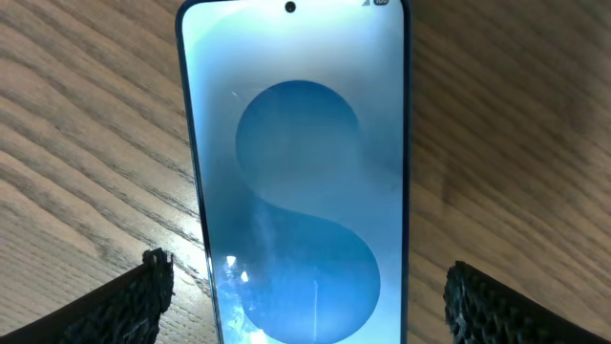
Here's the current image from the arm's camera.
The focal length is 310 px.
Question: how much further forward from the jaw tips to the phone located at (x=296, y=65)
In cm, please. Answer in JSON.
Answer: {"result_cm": 4.0}

